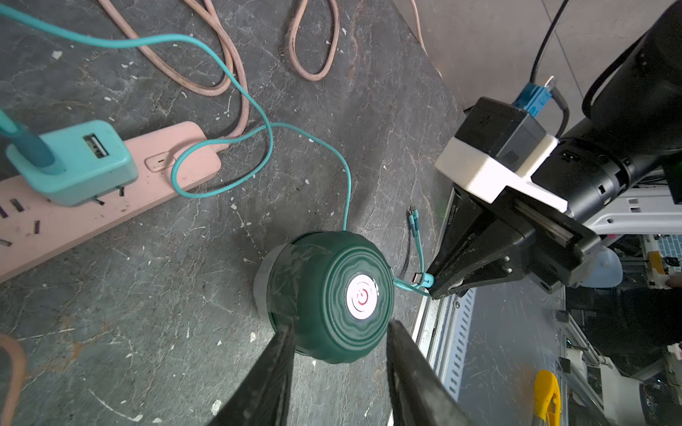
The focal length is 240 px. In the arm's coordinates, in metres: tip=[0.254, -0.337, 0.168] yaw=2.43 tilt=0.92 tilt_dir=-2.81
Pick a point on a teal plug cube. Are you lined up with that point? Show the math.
Teal plug cube: at (73, 162)
Spot straight below the gripper: (276, 316)
Error right in the picture ≈ -0.109 m
Error up in the picture ≈ 0.075 m
Picture right, in the arm's axes = (cos(yaw), sin(yaw)) = (cos(2.43), sin(2.43)) = (-0.757, 0.653)
Picture up, in the arm's axes = (-sin(yaw), cos(yaw)) = (-0.653, -0.757)
Move = error right × picture right + error up × picture up = -0.109 × (-0.757, 0.653) + 0.075 × (-0.653, -0.757) = (0.034, -0.128) m
Goal = tip + move = (0.254, -0.337) + (0.034, -0.128) = (0.288, -0.465) m
Distance to move = √(0.034² + (-0.128)²) = 0.132 m
Lined up (within 0.02 m)? 0.132 ≥ 0.02, so no
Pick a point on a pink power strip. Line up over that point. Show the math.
Pink power strip: at (111, 206)
Spot straight below the gripper: (276, 316)
Error right in the picture ≈ -0.100 m
Error up in the picture ≈ 0.064 m
Picture right, in the arm's axes = (cos(yaw), sin(yaw)) = (cos(2.43), sin(2.43)) = (-0.757, 0.653)
Picture up, in the arm's axes = (-sin(yaw), cos(yaw)) = (-0.653, -0.757)
Move = error right × picture right + error up × picture up = -0.100 × (-0.757, 0.653) + 0.064 × (-0.653, -0.757) = (0.034, -0.114) m
Goal = tip + move = (0.254, -0.337) + (0.034, -0.114) = (0.288, -0.451) m
Distance to move = √(0.034² + (-0.114)²) = 0.119 m
Lined up before the move (within 0.02 m)? 0.119 ≥ 0.02, so no
